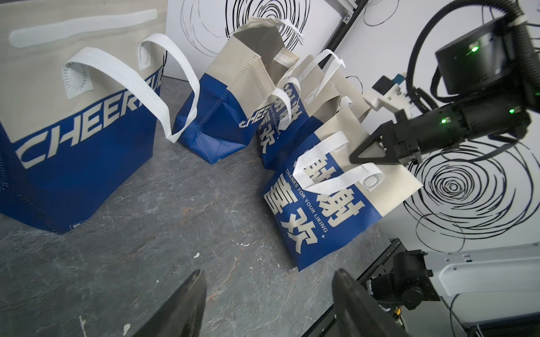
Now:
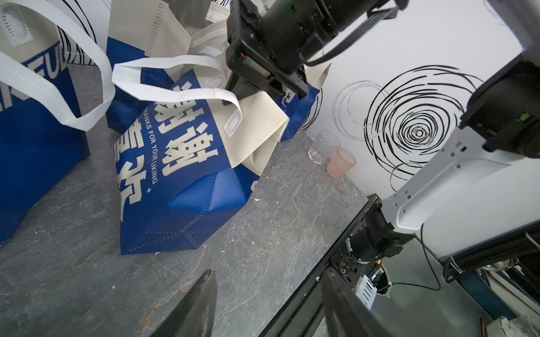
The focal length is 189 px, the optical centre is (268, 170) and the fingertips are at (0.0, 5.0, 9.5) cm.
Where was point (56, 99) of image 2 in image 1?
[167, 118]
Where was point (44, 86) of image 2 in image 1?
[163, 108]
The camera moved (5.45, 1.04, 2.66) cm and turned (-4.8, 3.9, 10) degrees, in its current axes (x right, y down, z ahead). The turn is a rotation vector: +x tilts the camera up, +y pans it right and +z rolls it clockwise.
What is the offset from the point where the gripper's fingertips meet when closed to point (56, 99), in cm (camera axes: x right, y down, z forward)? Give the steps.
Match in image 1: (167, 118)
Lens distortion: small
Without the rotation = (167, 118) rotated by (4.8, -3.9, -10) degrees = (138, 119)
Shift in x = 138 - 56 = 82 px
Pixels from centre = 138 - 268 = -130 px
Depth = (focal length * move right - pixels from centre * move ahead) / shift = (189 * 5.45 - (-130) * 2.66) / 82 = (1030.05 - (-345.8)) / 82 = 1375.85 / 82 = 16.8 cm
Right of the camera ≈ -18.9 cm
Down from the camera ≈ -6.0 cm
From the fingertips = (right, down, depth) - fingertips = (-18.9, -6.0, 16.8) - (0.0, 5.0, 9.5) = (-18.9, -11.0, 7.3) cm
Is that point where the fingertips would close? no
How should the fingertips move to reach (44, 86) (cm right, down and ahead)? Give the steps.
Match in image 1: (163, 108)
Lens distortion: small
Without the rotation = (163, 108) rotated by (4.8, -3.9, -10) degrees = (131, 109)
Shift in x = 131 - 44 = 87 px
Pixels from centre = 131 - 268 = -137 px
Depth = (focal length * move right - pixels from centre * move ahead) / shift = (189 * 5.45 - (-137) * 2.66) / 87 = (1030.05 - (-364.42)) / 87 = 1394.47 / 87 = 16.0 cm
Right of the camera ≈ -19.0 cm
Down from the camera ≈ -6.7 cm
From the fingertips = (right, down, depth) - fingertips = (-19.0, -6.7, 16.0) - (0.0, 5.0, 9.5) = (-19.0, -11.7, 6.5) cm
Is that point where the fingertips would close? no
